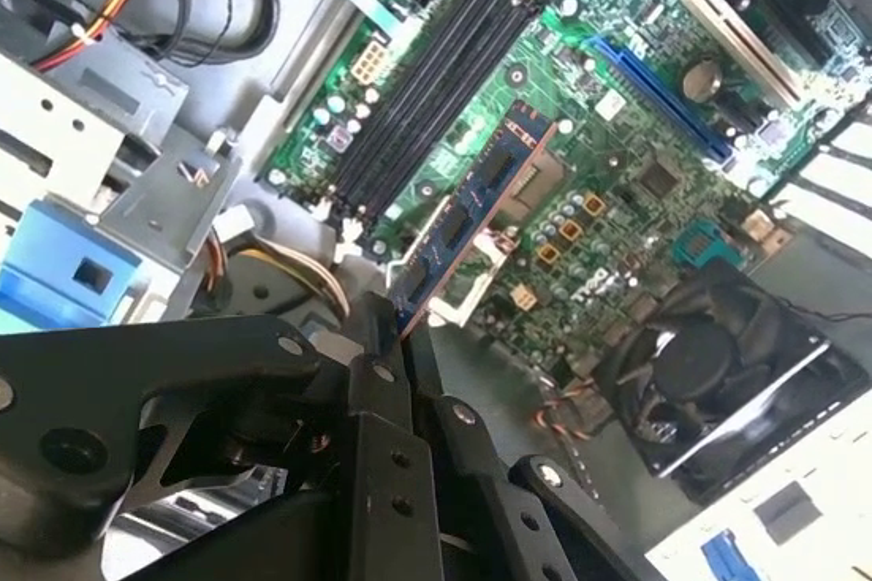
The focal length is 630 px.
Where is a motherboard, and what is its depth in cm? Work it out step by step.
Pixel: (687, 91)
Edges: (356, 3), (789, 236)
Size in the image = sqrt((789 - 356)^2 + (236 - 3)^2) = 492 px
Physical size: about 26.4 cm
Distance = focal length * physical size / size in the image = 630 * 26.4 / 492 = 33.8 cm
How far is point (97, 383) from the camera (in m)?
0.079
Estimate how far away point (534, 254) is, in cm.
38.0
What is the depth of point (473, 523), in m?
0.092
